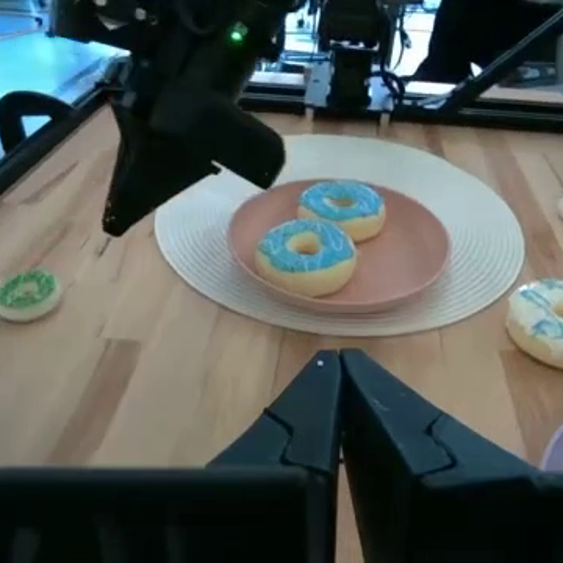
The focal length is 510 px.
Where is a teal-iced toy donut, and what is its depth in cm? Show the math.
Position in the image: (343, 202)
Edge pixels: (305, 189), (384, 223)
Span in pixels = √((384 - 305)² + (223 - 189)²) = 86 px
Real span ≈ 8.4 cm
Distance = focal length × real span / span in pixels = 510 × 8.4 / 86 = 49.8 cm
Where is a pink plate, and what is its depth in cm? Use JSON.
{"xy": [402, 257], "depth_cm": 45.4}
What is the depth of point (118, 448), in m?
0.306
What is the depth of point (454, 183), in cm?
58.4
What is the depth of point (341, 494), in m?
0.288
